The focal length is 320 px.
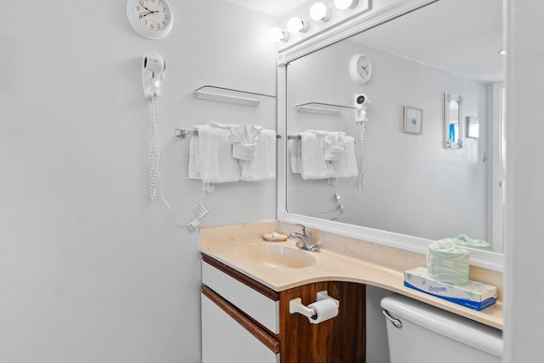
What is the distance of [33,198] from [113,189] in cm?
33

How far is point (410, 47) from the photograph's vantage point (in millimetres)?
1445

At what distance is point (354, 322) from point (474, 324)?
532 millimetres

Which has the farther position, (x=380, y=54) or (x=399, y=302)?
(x=380, y=54)

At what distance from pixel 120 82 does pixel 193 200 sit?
71 cm

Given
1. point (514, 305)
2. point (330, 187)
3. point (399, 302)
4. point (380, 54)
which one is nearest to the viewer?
point (514, 305)

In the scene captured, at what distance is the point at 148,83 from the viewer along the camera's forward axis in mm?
1588

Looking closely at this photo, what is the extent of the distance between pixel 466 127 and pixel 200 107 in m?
1.31

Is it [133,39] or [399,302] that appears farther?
[133,39]

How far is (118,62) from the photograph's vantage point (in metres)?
1.56

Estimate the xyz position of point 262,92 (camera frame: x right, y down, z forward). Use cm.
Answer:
(-6, -57, 205)

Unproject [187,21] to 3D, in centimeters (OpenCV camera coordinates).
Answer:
(-47, -88, 176)

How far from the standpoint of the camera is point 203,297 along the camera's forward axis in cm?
178

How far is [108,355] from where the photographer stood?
155cm

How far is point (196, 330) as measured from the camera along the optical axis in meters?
1.81

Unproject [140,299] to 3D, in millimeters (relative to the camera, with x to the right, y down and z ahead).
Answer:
(-687, 618, 1625)

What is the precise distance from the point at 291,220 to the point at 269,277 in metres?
0.75

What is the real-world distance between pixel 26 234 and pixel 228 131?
1066 millimetres

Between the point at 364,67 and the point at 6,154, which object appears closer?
the point at 6,154

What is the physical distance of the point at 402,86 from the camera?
149cm

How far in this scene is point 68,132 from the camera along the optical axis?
4.71 ft

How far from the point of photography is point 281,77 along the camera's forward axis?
2093 mm

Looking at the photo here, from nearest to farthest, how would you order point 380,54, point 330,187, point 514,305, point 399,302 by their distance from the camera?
point 514,305, point 399,302, point 380,54, point 330,187
